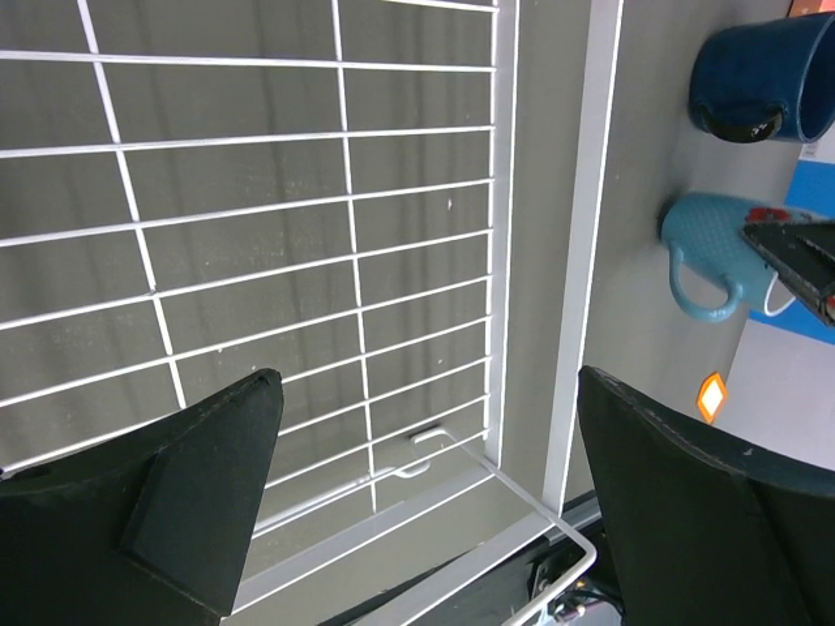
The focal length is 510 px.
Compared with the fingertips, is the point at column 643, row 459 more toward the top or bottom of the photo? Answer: bottom
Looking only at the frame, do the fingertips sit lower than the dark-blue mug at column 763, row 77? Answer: yes
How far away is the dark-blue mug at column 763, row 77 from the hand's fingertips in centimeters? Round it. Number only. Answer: 39
